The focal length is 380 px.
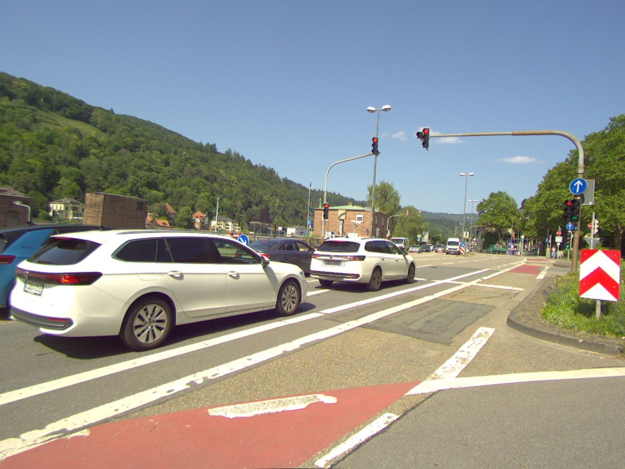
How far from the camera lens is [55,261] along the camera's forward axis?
4.27 metres

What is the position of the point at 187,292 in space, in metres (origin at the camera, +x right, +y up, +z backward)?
(-1.73, -0.77, -5.25)

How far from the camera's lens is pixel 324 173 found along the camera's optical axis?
70.0 ft

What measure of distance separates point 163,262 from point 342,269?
19.5 ft

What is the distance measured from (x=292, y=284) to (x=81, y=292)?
3.76 metres

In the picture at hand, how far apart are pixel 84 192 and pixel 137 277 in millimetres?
82520

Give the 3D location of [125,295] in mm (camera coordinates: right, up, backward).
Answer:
(-2227, -693, -4506)

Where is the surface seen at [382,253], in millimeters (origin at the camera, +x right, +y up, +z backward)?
(2087, -530, -11586)

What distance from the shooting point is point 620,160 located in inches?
2307

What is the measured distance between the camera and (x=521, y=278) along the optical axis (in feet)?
51.2

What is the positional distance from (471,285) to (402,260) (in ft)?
7.64

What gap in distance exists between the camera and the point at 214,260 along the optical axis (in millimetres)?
5755

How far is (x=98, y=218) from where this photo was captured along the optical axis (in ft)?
248

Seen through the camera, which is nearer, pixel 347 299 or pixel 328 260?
pixel 347 299

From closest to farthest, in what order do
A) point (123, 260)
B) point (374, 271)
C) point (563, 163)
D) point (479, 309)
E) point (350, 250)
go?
point (123, 260) → point (479, 309) → point (350, 250) → point (374, 271) → point (563, 163)

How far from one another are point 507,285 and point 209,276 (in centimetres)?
1102

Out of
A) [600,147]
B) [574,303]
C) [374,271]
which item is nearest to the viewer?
[574,303]

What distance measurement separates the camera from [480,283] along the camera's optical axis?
1329 centimetres

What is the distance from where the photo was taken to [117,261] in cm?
459

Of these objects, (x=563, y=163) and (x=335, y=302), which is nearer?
(x=335, y=302)

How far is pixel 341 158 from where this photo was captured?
20.7 m

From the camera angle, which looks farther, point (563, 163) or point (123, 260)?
point (563, 163)

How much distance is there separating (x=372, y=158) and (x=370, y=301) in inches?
776
